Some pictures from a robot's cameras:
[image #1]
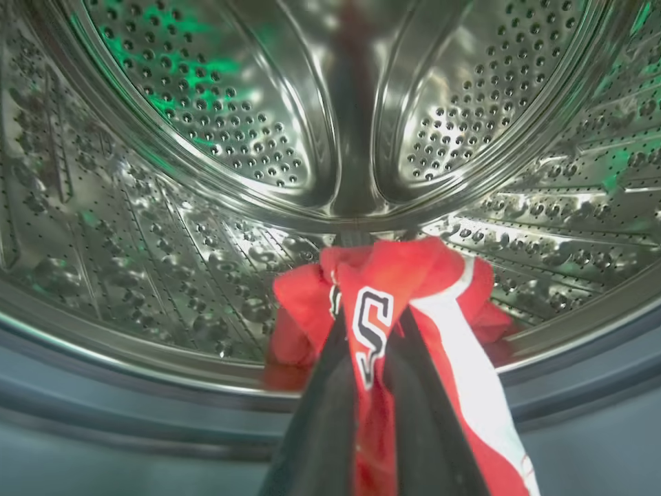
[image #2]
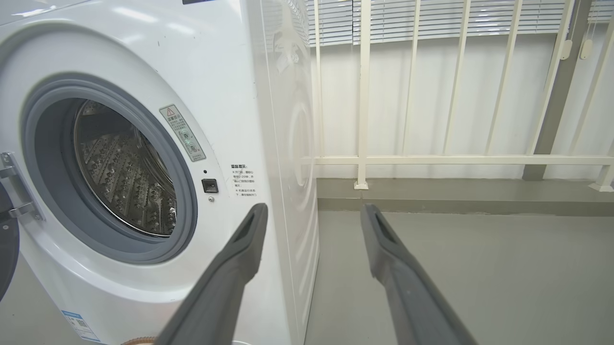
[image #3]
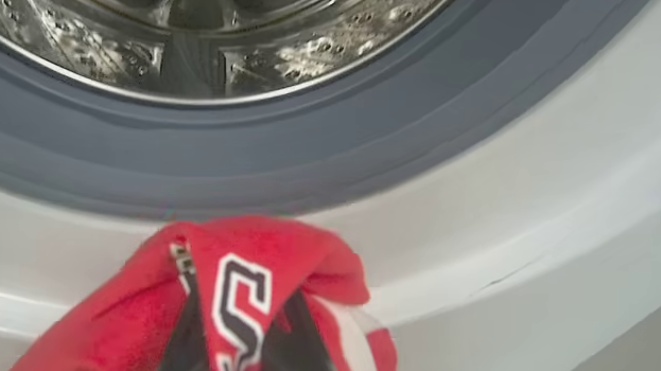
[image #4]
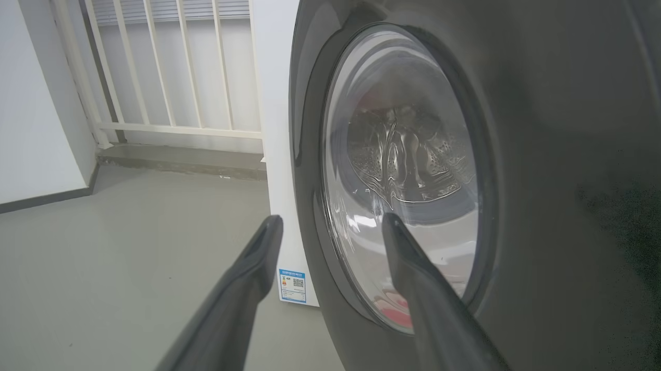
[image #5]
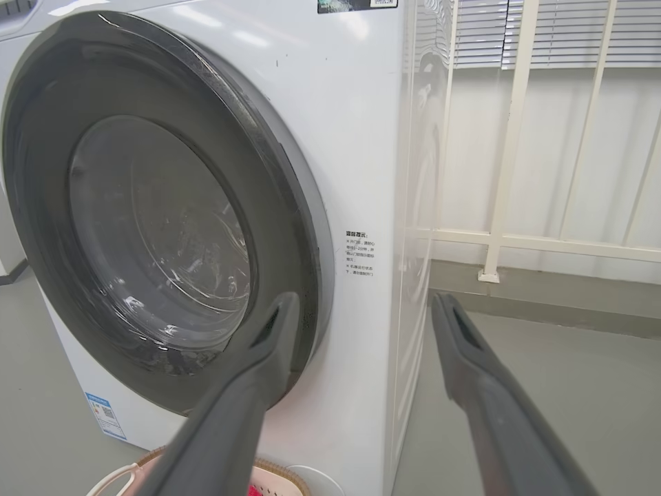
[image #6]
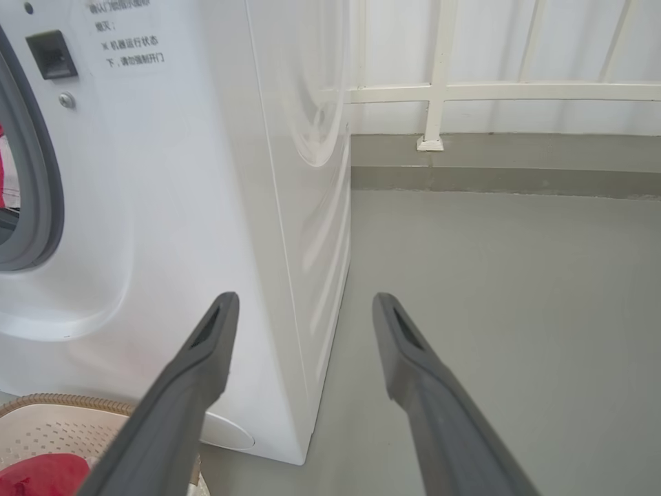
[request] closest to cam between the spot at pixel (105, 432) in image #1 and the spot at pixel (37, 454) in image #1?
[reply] the spot at pixel (37, 454) in image #1
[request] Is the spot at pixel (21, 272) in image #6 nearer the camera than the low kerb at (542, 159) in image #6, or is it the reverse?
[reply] the spot at pixel (21, 272) in image #6
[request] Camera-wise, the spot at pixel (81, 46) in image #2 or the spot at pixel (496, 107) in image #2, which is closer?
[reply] the spot at pixel (81, 46) in image #2
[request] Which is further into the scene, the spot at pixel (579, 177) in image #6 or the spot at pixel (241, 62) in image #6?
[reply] the spot at pixel (579, 177) in image #6
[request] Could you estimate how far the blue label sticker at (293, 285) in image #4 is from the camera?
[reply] 621 mm
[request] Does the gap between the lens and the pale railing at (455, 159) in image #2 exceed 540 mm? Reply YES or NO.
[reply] YES
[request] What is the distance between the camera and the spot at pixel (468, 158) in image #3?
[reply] 222 mm
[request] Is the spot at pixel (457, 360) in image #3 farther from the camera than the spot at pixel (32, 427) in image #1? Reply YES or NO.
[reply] YES
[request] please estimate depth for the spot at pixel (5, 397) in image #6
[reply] 476 mm
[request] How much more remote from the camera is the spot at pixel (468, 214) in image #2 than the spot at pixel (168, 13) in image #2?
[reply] 751 mm
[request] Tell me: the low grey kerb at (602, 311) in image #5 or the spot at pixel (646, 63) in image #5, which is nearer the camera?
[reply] the spot at pixel (646, 63) in image #5
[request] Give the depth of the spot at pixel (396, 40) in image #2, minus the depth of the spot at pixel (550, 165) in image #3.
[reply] 727 mm
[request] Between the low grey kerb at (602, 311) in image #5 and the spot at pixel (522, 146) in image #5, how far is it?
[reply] 553 mm
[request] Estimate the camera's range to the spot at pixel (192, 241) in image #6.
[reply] 180 mm
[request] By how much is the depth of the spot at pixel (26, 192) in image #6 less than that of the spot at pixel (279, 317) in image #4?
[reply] 430 mm
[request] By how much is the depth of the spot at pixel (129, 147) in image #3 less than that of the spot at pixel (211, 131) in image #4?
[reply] 1084 mm
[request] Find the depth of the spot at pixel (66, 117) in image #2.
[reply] 393 mm
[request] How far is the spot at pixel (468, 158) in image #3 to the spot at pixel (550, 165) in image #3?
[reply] 36 mm
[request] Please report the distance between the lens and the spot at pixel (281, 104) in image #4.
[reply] 422 mm
